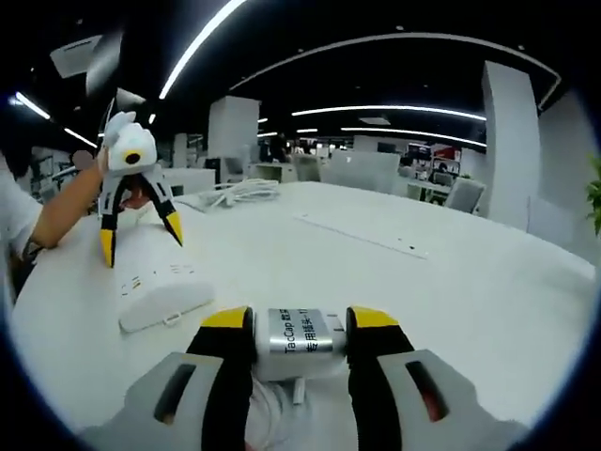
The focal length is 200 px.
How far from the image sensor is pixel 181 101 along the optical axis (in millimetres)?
3832

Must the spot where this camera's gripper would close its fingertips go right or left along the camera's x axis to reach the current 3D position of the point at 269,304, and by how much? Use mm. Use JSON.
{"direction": "left", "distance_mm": 38}

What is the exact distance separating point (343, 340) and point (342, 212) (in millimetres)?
392

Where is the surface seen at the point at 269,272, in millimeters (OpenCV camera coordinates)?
(-34, 52, 211)

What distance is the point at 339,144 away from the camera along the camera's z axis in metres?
4.753

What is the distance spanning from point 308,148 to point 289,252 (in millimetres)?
5027

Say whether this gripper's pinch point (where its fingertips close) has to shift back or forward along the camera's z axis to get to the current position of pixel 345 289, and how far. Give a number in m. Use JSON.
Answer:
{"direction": "forward", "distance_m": 0.055}

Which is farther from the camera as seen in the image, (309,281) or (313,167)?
(313,167)

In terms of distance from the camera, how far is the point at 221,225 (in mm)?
346

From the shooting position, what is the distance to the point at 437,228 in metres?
0.373

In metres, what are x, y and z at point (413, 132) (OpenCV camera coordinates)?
(2.854, -2.308, 4.015)

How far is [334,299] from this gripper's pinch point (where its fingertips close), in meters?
0.048

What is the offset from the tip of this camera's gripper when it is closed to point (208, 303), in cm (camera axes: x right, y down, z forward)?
(-9.2, 1.4, 2.6)

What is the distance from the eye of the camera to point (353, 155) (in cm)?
110.7

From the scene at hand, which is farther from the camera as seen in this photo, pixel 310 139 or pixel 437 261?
pixel 310 139

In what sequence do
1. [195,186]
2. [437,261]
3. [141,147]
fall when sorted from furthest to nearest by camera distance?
[195,186], [437,261], [141,147]

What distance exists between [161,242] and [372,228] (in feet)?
1.135

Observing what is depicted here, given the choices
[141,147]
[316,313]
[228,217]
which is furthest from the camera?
[228,217]

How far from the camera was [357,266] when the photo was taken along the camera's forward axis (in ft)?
0.743

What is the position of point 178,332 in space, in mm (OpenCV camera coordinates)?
(-93, 82, 115)

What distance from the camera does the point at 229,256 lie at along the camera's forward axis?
24.1 centimetres

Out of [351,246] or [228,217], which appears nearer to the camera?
[351,246]

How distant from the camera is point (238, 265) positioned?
0.721ft

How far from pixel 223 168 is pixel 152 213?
10.696 ft

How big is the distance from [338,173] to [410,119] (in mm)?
4362

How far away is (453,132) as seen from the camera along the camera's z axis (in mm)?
3419

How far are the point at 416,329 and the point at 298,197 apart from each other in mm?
535
